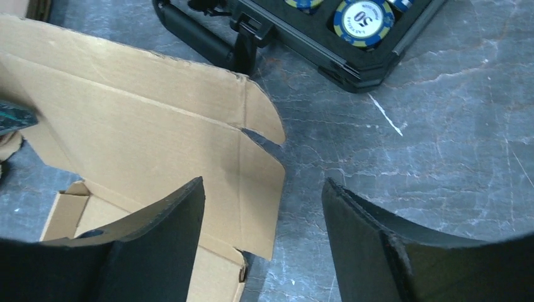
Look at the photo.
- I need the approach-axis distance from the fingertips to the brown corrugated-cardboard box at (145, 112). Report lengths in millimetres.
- 40 millimetres
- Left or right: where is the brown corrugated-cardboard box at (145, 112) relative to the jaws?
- left
